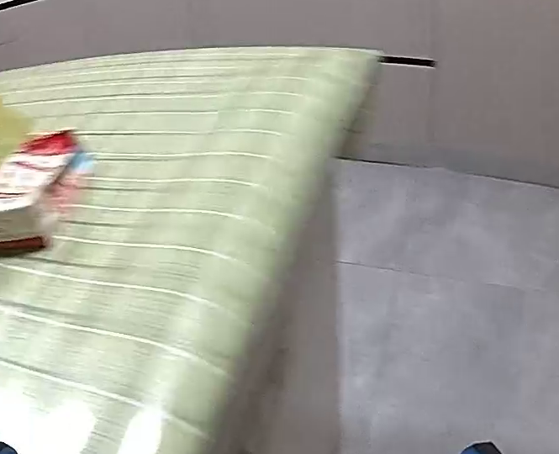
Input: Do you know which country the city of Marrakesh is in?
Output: Marrakesh is in Morocco.
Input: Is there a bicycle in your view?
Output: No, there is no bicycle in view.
Input: For this image, determine the depth of pixel (120, 10). (in inches) No need to be exact. Leave out the unit.
Output: 66
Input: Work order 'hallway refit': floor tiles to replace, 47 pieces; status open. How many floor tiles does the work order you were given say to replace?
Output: 47 pieces
Input: Guess how far pixel (428, 370) is from the lens. (in inches) No need to be exact. Leave out the unit.
Output: 47
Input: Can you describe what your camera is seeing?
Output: A slightly blurry view of a surface covered in pale green cloth with white stripes, with a red and white package on it at the left and a grey floor to the right.
Input: Depth comparison between the red-white carton @ (26, 192) and pixel (174, 285): which is farther?
Output: red-white carton @ (26, 192)
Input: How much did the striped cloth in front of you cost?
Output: I can't tell its price from a photo.
Input: Who is nearer to the camera, pixel (491, 96) or pixel (107, 345)?
Output: pixel (107, 345)
